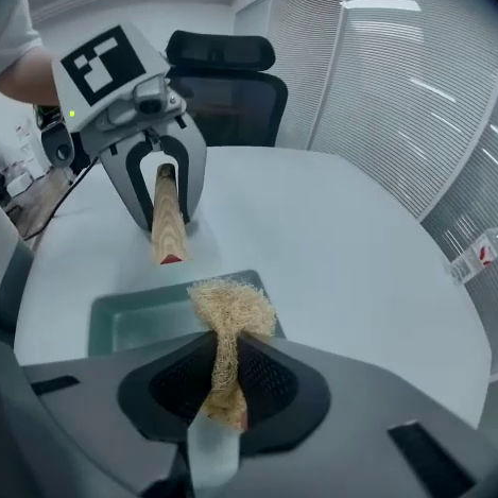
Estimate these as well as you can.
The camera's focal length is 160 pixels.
<question>i wonder if the handle located at (167, 228) is wider than 50 mm
A. No
B. Yes</question>
<answer>A. No</answer>
<question>Compute the depth of the pan located at (143, 312) in camera coordinates.
A. 106 mm
B. 151 mm</question>
<answer>B. 151 mm</answer>
<question>How far does the handle located at (167, 228) lie from the point of view of this shot?
A. 156 mm
B. 82 mm</question>
<answer>A. 156 mm</answer>
